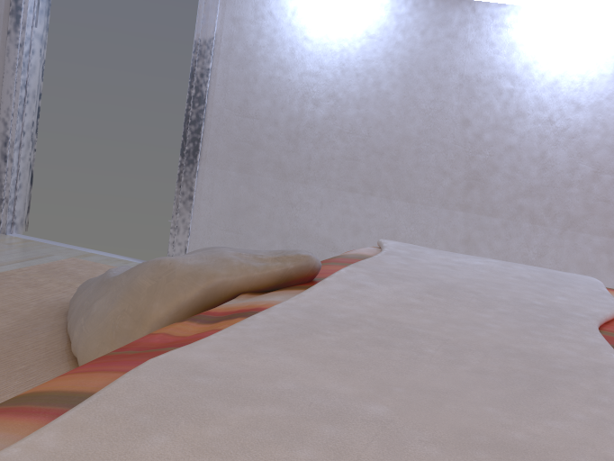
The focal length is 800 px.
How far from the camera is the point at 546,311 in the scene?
1.32 metres

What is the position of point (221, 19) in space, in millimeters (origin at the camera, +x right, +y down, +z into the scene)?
(-365, -901, 3429)

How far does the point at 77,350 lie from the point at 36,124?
2.87 m

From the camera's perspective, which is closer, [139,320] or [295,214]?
[139,320]

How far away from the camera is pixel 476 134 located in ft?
10.2

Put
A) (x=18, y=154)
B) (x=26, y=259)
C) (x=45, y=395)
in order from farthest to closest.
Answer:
(x=18, y=154) > (x=26, y=259) > (x=45, y=395)

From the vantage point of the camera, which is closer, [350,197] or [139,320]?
[139,320]

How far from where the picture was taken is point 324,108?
3.32m

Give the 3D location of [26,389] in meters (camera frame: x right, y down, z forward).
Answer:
(-0.42, 0.24, 1.24)

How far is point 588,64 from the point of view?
117 inches

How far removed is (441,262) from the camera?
5.41 ft

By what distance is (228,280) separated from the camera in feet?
4.44

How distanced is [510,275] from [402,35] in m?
1.81

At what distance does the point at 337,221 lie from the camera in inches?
132

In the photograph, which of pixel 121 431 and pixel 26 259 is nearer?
pixel 121 431

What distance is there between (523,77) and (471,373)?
2.34m

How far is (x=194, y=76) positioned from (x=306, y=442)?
299 centimetres

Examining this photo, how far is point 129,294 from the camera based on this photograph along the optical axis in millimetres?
1371

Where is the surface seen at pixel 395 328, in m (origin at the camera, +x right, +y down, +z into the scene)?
(0.12, 0.13, 1.09)

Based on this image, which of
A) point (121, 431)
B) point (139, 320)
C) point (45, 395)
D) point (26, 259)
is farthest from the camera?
point (26, 259)

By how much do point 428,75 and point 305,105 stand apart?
1.74ft

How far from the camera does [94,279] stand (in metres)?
1.63

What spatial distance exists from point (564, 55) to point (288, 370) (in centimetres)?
251
